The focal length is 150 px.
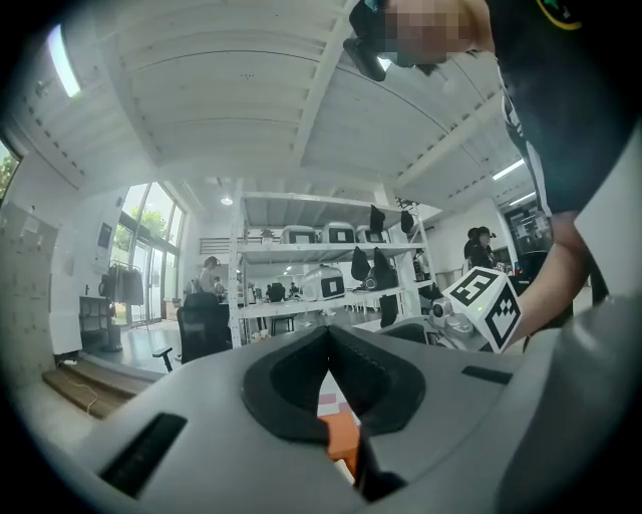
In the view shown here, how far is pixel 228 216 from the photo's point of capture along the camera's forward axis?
3128 millimetres

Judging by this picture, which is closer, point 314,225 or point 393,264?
point 314,225

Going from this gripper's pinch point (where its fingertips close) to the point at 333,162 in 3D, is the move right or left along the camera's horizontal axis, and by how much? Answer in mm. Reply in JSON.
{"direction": "right", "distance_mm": 89}

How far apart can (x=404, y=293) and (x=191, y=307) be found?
54.49 inches

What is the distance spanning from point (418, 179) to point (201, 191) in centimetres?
339.2

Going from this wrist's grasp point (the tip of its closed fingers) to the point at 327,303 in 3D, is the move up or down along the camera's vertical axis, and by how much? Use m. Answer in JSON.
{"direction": "down", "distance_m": 0.138}

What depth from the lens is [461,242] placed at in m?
2.067

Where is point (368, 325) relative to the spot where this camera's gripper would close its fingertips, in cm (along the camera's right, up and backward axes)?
(28.6, -39.2, -75.7)

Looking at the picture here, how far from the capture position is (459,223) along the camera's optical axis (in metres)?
2.071

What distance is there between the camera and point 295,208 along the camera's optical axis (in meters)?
0.705

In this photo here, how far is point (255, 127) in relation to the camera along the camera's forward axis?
72.0 centimetres

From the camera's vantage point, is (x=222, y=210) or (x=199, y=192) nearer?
(x=199, y=192)

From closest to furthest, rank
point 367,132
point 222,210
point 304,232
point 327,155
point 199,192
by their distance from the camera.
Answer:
point 304,232, point 367,132, point 327,155, point 199,192, point 222,210

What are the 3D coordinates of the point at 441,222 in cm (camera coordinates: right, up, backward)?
(225.8, 59.6, -237.5)

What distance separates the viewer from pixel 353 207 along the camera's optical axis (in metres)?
0.737

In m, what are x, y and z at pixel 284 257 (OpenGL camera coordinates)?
(-0.171, -0.015, -0.691)

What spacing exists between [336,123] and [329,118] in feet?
0.188

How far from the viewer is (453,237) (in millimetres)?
2192

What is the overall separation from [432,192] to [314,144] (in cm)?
149.1

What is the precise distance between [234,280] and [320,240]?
1.343ft

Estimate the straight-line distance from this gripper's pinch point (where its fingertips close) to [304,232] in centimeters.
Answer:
59.8

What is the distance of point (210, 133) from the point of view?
0.664 meters

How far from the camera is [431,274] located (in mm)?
817

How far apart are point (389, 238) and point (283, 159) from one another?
1.011m

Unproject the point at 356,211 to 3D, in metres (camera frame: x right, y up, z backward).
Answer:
(0.189, 0.230, -0.783)

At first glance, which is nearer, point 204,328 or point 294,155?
point 204,328

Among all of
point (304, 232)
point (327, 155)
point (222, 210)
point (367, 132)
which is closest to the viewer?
point (304, 232)
